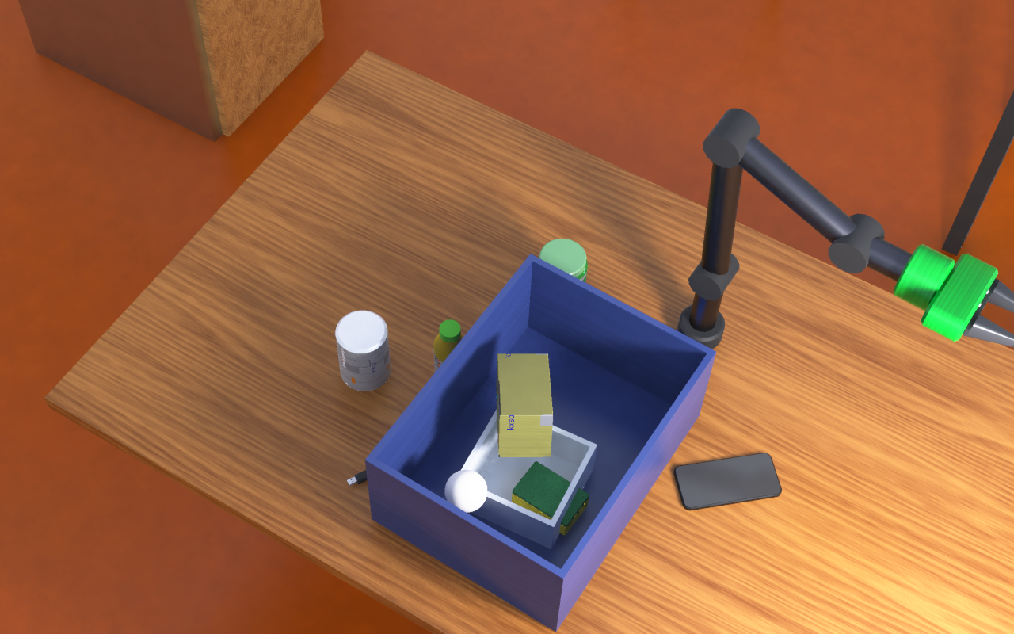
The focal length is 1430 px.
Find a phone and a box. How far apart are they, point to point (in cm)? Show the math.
Phone: pixel (727, 481), depth ≈ 202.6 cm
Box: pixel (524, 405), depth ≈ 189.9 cm
Offset in the image plane ≈ 31.1 cm
Depth offset = 202.6 − 189.9 = 12.7 cm
Distance = √(offset in the image plane² + depth offset²) = √(31.1² + 12.7²) = 33.6 cm
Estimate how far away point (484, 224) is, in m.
2.286
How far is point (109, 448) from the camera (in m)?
2.811
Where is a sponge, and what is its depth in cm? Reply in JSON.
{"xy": [548, 495], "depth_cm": 197.2}
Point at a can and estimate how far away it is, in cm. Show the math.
Pixel: (363, 350)
Edge pixels: (338, 353), (388, 348)
Span in pixels = √((388 − 338)² + (353 − 348)²) = 50 px
Physical span ≈ 7.1 cm
Distance = focal length × physical span ÷ span in pixels = 1430 × 7.1 ÷ 50 = 203.1 cm
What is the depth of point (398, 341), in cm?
215.5
